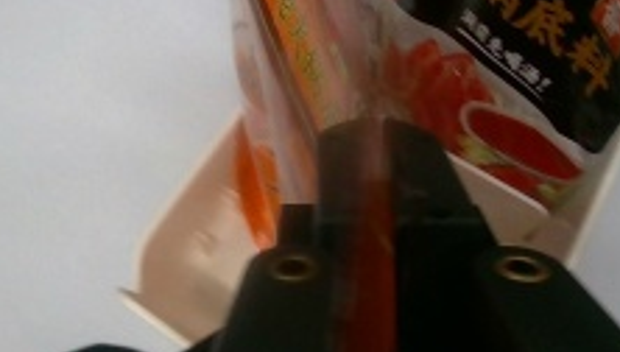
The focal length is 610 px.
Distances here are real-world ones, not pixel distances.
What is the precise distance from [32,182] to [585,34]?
0.27 m

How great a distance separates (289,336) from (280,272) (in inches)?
0.51

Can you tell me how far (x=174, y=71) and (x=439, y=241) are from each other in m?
0.29

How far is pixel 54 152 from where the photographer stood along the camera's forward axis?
32.4cm

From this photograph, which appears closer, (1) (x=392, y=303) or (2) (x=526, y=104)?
(1) (x=392, y=303)

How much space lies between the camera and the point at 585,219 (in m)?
0.23

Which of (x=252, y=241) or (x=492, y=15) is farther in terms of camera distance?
(x=252, y=241)

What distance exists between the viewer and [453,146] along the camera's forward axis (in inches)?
9.93

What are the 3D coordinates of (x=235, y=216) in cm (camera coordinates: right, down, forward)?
(-3.6, 1.9, 29.5)

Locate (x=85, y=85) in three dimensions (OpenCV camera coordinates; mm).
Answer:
(-127, -51, 339)

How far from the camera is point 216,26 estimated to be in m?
0.35

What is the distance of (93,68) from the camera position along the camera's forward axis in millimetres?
344

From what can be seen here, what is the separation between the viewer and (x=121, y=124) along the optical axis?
33.0 centimetres

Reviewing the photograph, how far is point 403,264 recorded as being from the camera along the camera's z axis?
80 mm

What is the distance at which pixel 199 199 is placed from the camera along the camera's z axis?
282mm

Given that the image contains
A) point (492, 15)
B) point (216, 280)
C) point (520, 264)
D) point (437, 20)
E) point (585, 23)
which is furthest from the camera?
point (216, 280)

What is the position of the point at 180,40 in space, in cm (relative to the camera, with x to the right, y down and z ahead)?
(-7.6, -7.9, 35.1)

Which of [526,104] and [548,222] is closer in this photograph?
[526,104]

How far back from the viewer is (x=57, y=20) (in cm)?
35.7

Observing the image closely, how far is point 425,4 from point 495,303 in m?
0.18

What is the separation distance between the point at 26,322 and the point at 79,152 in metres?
0.09

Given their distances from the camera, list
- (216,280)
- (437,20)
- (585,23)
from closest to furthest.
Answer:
(585,23)
(437,20)
(216,280)
